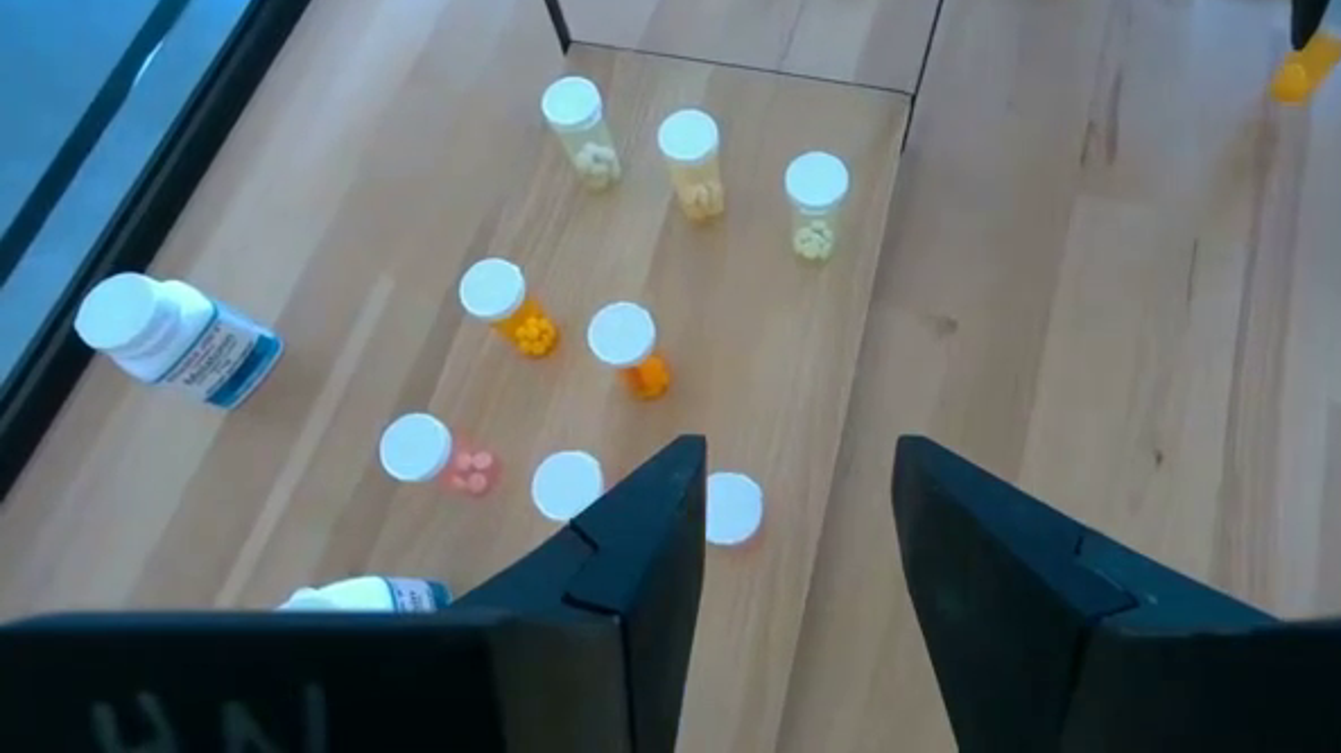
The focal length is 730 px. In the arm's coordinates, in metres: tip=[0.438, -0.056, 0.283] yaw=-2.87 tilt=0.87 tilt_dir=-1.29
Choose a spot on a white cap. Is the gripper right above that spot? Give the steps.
White cap: at (414, 448)
Spot straight below the gripper: (769, 666)
Error right in the picture ≈ -0.138 m
Error up in the picture ≈ 0.073 m
Picture right, in the arm's axes = (cos(yaw), sin(yaw)) = (cos(-2.87), sin(-2.87)) = (-0.963, -0.268)
Picture up, in the arm's axes = (-sin(yaw), cos(yaw)) = (0.268, -0.963)
Move = error right · picture right + error up · picture up = -0.138 · (-0.963, -0.268) + 0.073 · (0.268, -0.963) = (0.152, -0.033) m
Target = tip + move = (0.438, -0.056) + (0.152, -0.033) = (0.590, -0.089) m
Distance to move = √(0.152² + (-0.033)²) = 0.156 m
Lined up (within 0.02 m)? 0.156 ≥ 0.02, so no
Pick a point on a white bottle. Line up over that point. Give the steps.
White bottle: at (184, 344)
Spot straight below the gripper: (769, 666)
Error right in the picture ≈ -0.289 m
Error up in the picture ≈ 0.148 m
Picture right, in the arm's axes = (cos(yaw), sin(yaw)) = (cos(-2.87), sin(-2.87)) = (-0.963, -0.268)
Picture up, in the arm's axes = (-sin(yaw), cos(yaw)) = (0.268, -0.963)
Move = error right · picture right + error up · picture up = -0.289 · (-0.963, -0.268) + 0.148 · (0.268, -0.963) = (0.318, -0.065) m
Target = tip + move = (0.438, -0.056) + (0.318, -0.065) = (0.756, -0.121) m
Distance to move = √(0.318² + (-0.065)²) = 0.325 m
Lined up before the move (within 0.02 m)? 0.325 ≥ 0.02, so no
